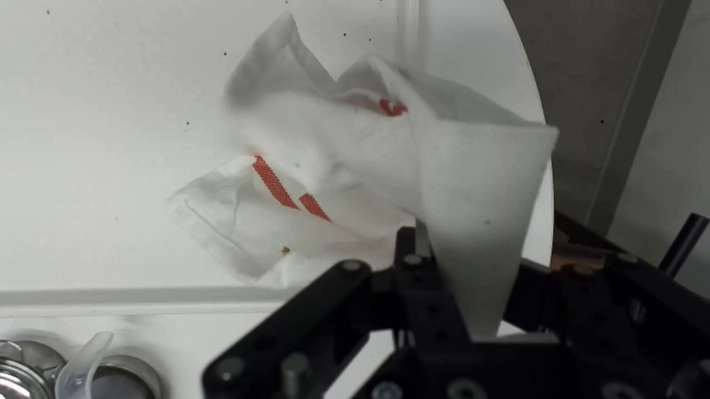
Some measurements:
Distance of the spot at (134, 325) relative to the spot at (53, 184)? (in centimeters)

15.6 centimeters

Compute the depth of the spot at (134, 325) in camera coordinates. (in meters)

0.410 meters

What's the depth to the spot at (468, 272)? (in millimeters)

138 millimeters

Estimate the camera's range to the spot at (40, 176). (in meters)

0.377 meters

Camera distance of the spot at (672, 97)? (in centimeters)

96.3 centimeters

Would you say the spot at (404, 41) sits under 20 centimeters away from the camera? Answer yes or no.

no

